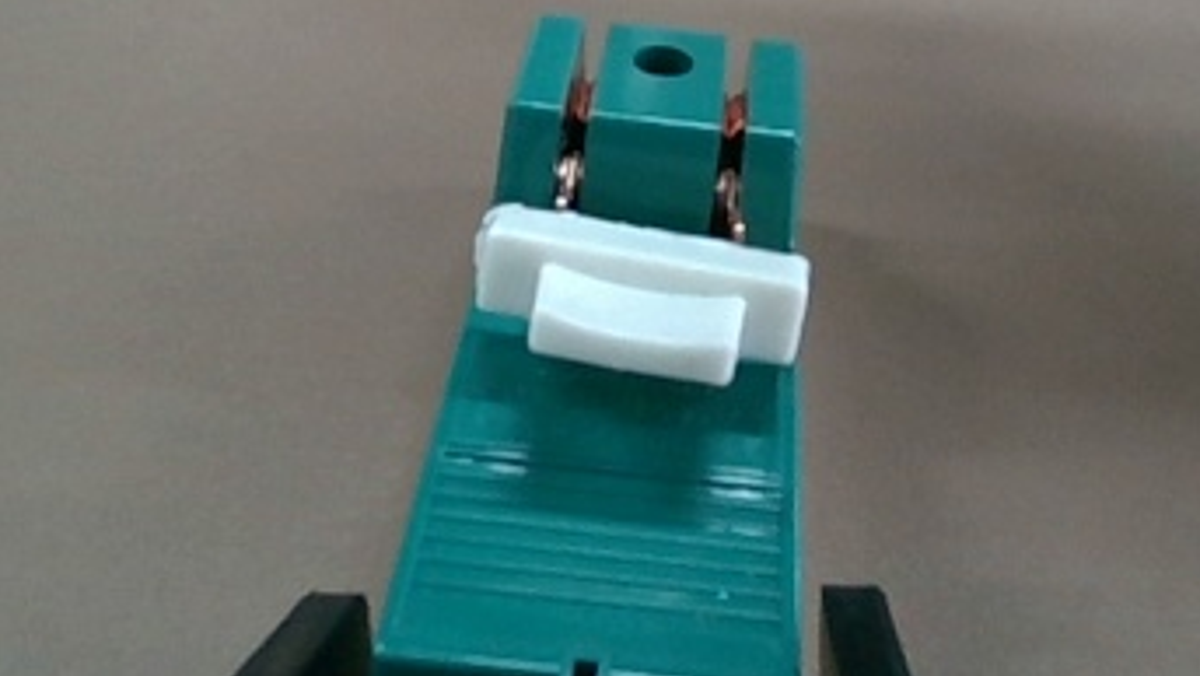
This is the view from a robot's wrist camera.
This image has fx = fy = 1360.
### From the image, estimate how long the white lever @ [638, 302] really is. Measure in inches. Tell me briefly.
Roughly 1.4 inches at its longest.

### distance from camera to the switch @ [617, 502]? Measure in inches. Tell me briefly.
About 5.8 inches from the camera.

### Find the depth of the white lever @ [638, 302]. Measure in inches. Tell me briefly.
Close to 5.7 inches.

